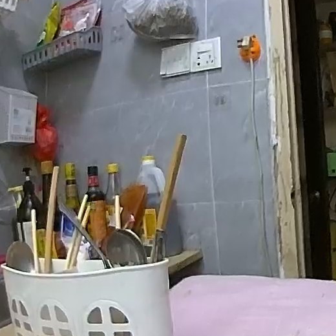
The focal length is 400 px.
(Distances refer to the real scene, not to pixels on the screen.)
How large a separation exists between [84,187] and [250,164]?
20.22 inches

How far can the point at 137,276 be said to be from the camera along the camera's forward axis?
11.38 inches

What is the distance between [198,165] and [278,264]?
322 mm

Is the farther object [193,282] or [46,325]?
[193,282]

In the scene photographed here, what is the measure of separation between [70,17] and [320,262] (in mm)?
1394

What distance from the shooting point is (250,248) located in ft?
3.14

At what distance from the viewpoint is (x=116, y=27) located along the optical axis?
1.16 m

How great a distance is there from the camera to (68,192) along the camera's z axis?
1106 mm

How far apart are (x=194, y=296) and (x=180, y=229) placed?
1.466 feet

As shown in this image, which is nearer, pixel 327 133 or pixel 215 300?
pixel 215 300

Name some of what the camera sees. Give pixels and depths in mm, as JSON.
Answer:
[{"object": "caddy", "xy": [87, 324], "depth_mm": 293}]

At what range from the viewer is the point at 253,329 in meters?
0.44

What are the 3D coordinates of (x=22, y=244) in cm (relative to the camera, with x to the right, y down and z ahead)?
(-15.7, 7.2, 39.6)

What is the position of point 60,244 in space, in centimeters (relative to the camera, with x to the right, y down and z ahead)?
(-27.6, 17.7, 96.1)

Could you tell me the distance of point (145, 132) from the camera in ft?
3.59

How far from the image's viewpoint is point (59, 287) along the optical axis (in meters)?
0.30

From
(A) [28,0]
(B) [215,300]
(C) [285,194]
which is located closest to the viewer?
(B) [215,300]

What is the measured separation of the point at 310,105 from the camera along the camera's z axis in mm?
1671
